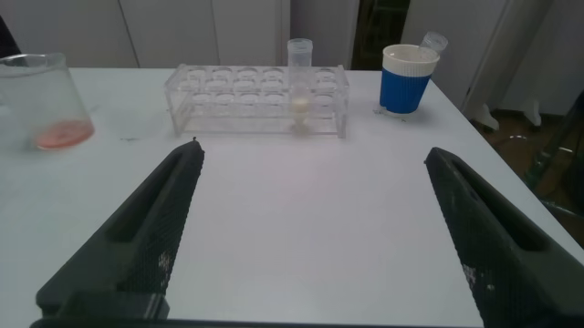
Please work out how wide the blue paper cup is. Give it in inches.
roughly 2.5 inches
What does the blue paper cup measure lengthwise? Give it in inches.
roughly 4.1 inches
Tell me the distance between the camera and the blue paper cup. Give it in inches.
roughly 17.0 inches
